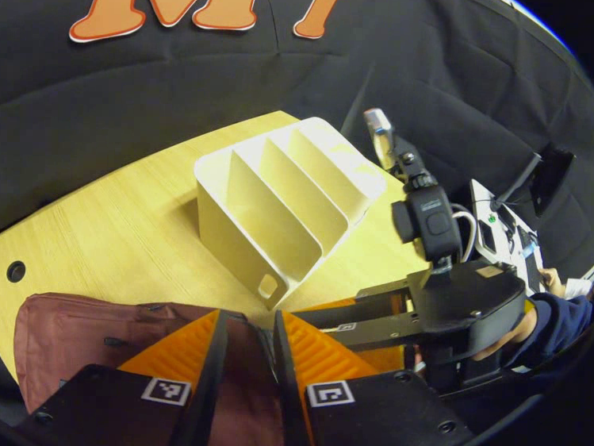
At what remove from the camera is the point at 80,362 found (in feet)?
0.654

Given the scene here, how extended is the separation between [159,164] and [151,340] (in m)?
0.487

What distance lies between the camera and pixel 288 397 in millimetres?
70

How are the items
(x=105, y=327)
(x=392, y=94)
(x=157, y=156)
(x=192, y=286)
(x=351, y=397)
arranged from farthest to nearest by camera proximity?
(x=392, y=94), (x=157, y=156), (x=192, y=286), (x=105, y=327), (x=351, y=397)

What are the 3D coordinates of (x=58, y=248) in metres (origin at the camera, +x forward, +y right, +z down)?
(0.338, -0.468, 0.066)

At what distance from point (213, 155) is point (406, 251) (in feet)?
1.744

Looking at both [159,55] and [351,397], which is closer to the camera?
[351,397]

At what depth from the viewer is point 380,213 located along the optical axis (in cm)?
68.5

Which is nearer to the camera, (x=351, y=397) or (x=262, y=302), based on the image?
(x=351, y=397)

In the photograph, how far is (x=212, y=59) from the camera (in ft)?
1.339

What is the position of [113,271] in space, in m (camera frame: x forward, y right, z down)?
(0.365, -0.328, 0.106)

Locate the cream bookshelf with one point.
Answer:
(279,195)

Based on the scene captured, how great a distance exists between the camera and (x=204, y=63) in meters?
0.401

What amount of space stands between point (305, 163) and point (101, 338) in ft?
1.670

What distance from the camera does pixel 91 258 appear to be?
36.1cm

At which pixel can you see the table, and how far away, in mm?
[113, 228], 418 mm

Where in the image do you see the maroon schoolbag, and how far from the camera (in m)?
[97, 330], 0.247 m

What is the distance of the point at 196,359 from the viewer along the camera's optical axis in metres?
0.086

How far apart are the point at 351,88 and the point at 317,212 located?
2.469 ft

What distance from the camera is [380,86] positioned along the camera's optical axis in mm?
794
